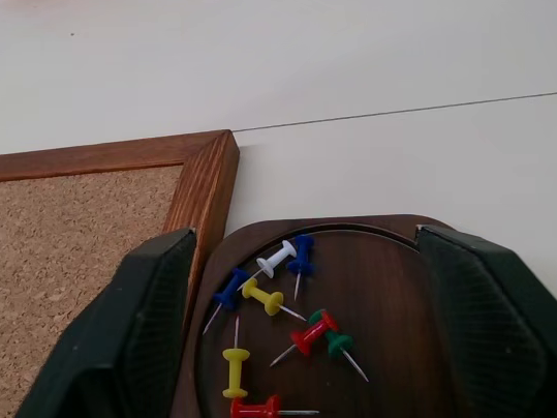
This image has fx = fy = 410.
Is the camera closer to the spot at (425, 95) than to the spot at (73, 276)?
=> no
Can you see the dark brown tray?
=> yes
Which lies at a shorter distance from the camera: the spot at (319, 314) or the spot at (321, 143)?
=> the spot at (319, 314)
